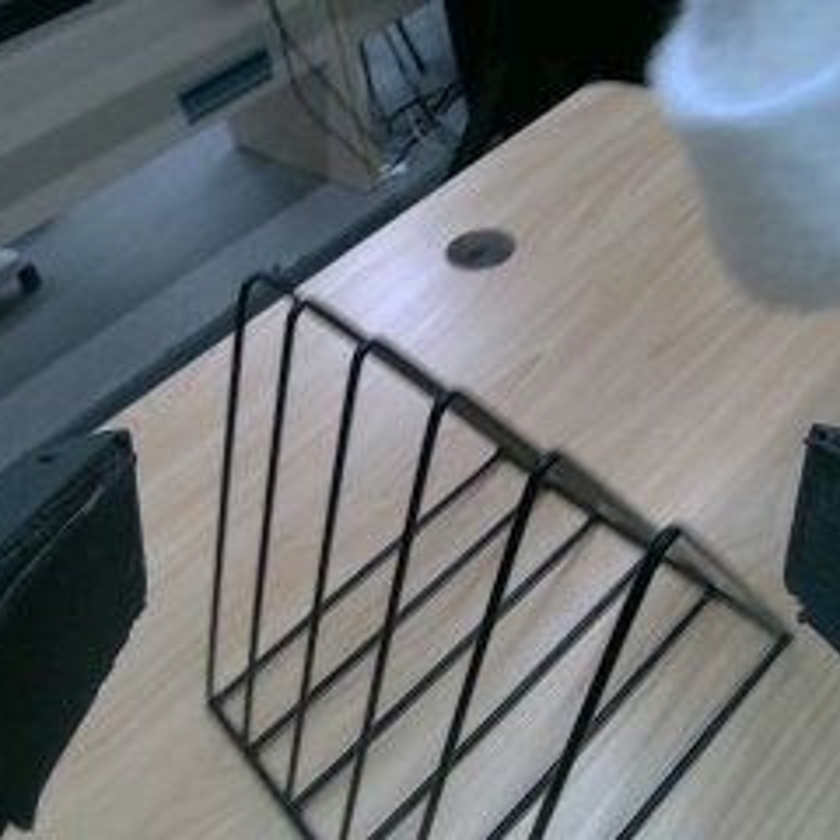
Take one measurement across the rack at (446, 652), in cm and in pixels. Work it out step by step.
True size ~ 25.2 cm
Opposite edges: (220, 512), (670, 789)
Size in pixels = sqrt((670 - 220)**2 + (789 - 512)**2) = 528 px
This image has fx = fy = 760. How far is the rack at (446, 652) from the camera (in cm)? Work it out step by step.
Distance = focal length * true size / size in pixels = 760 * 25.2 / 528 = 36.3 cm
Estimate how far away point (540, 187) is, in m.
0.572
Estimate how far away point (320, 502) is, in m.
0.405
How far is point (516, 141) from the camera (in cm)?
62.6
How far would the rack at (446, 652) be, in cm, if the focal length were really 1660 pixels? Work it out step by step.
Distance = focal length * true size / size in pixels = 1660 * 25.2 / 528 = 79.2 cm
